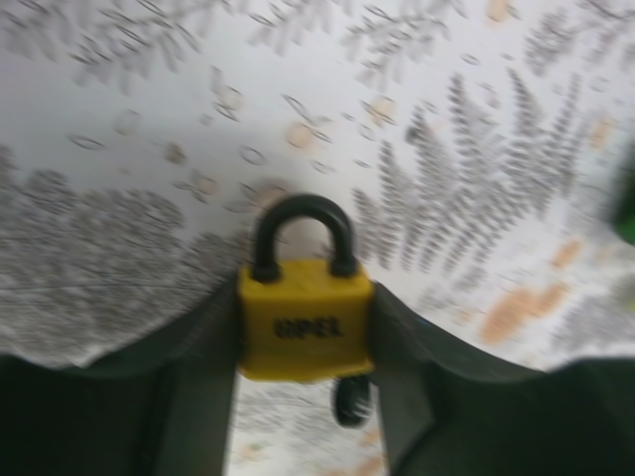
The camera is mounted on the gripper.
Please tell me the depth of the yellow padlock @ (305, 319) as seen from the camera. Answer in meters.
0.123
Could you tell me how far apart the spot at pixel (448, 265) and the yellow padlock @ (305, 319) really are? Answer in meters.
0.109
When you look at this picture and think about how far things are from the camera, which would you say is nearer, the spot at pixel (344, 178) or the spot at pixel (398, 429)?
spot at pixel (398, 429)
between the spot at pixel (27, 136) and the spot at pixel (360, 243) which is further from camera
spot at pixel (360, 243)
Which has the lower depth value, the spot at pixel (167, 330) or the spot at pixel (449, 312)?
spot at pixel (167, 330)
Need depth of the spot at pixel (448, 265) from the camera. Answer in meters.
0.202
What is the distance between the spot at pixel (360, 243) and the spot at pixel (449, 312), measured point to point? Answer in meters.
0.090
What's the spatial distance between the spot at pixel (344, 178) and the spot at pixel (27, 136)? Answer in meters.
0.099
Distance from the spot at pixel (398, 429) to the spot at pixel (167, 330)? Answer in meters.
0.059
